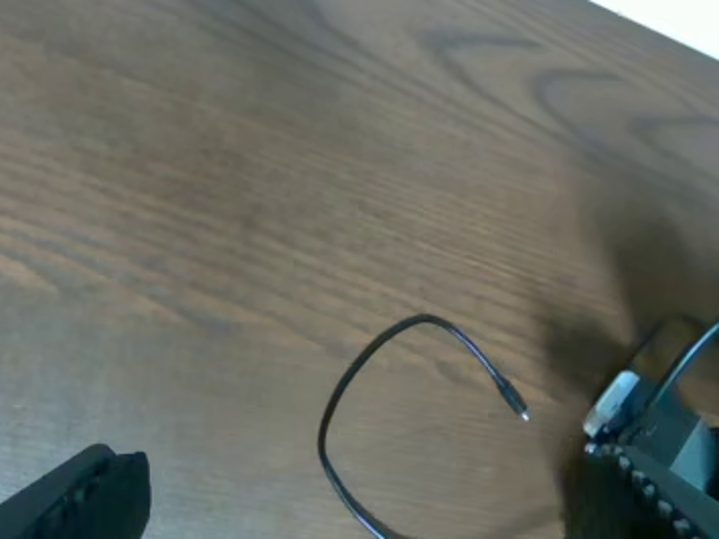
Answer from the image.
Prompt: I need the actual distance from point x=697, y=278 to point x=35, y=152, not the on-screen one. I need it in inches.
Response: Around 20.0 in

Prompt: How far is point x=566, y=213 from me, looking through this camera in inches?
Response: Around 20.3 in

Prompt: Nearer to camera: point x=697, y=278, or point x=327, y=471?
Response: Point x=327, y=471

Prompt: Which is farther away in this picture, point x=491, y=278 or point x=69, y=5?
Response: Point x=491, y=278

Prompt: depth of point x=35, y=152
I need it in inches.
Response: Around 15.1 in

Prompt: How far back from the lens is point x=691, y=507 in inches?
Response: Around 3.0 in

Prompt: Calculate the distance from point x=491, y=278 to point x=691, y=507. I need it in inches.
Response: Around 16.0 in

